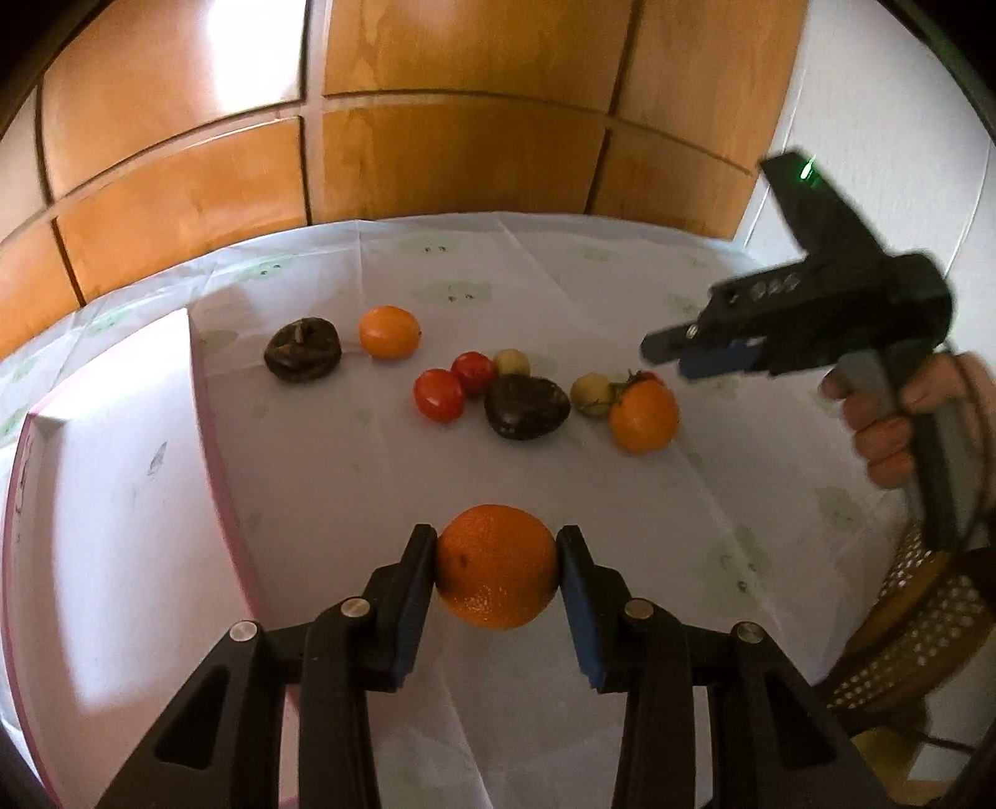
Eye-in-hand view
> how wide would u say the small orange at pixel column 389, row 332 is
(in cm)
3.8 centimetres
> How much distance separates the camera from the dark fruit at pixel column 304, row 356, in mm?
198 millimetres
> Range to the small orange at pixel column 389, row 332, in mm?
216 millimetres
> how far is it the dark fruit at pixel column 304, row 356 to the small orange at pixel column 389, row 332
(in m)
0.053 metres
